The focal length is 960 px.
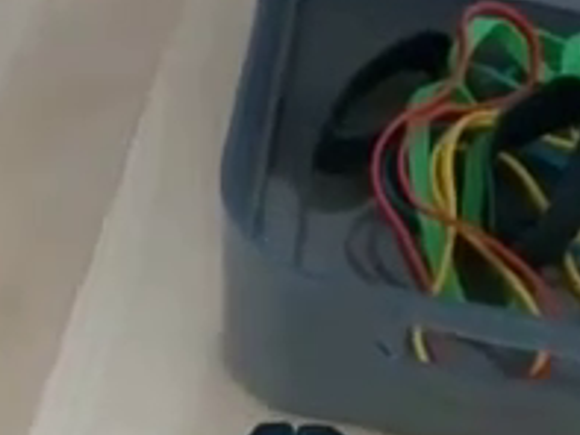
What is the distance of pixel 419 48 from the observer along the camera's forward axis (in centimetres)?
31.6

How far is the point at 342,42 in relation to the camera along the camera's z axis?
1.108ft

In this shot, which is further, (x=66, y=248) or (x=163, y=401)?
(x=66, y=248)

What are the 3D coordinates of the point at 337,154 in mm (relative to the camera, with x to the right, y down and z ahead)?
(13, -19, 299)

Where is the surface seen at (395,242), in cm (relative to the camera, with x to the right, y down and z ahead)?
(3.1, 0.8, 29.0)

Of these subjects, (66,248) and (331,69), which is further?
(331,69)

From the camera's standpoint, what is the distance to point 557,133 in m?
0.29

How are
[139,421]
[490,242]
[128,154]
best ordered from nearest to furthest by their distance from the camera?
[139,421]
[490,242]
[128,154]

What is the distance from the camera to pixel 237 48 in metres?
0.33

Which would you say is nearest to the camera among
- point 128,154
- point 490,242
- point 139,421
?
point 139,421

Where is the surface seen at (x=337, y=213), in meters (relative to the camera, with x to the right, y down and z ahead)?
(0.013, -0.001, 0.296)

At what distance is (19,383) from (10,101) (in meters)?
0.10

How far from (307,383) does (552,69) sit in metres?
0.14

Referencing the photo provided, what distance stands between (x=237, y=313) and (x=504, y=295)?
92 mm

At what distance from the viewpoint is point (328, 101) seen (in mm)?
321

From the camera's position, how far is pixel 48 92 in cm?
30.9

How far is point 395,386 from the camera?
22.5 centimetres

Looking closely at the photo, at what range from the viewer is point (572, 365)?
217 mm

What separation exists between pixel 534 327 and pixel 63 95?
0.590ft

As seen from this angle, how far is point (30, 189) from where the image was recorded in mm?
286

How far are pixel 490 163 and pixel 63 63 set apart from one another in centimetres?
14.1

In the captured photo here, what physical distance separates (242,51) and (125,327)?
0.375ft

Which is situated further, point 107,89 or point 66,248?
point 107,89
